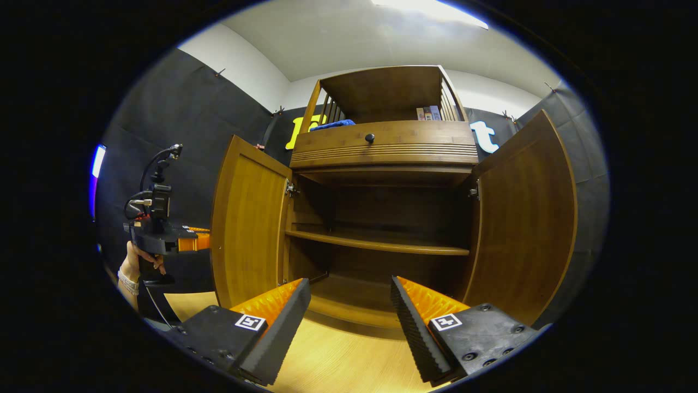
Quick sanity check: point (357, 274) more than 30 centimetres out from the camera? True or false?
True.

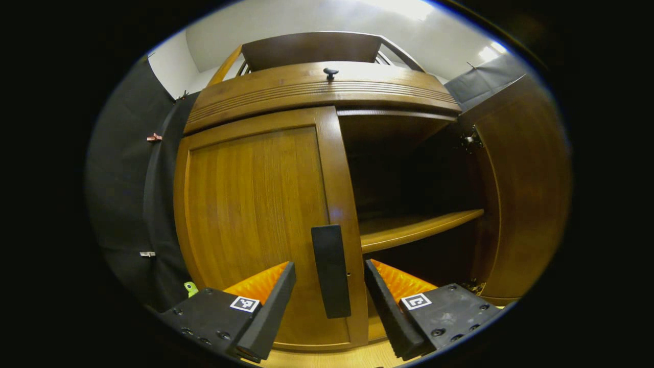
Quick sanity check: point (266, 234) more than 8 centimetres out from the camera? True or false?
True.

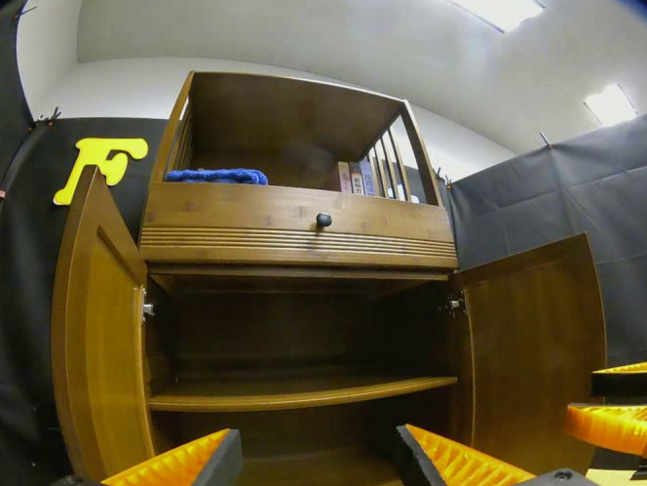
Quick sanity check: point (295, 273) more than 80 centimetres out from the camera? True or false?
False.

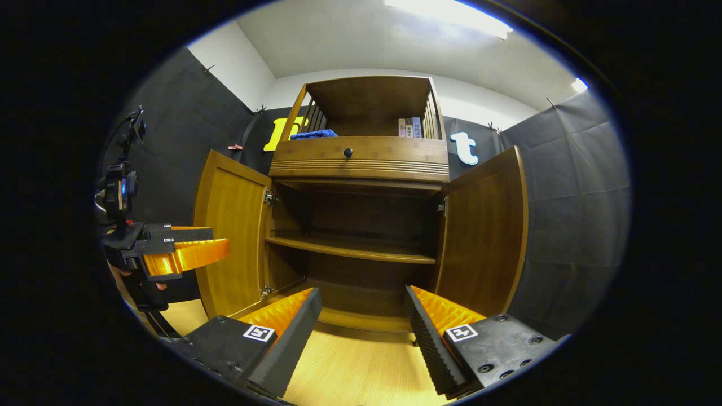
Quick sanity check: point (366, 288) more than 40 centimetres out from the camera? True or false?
True.

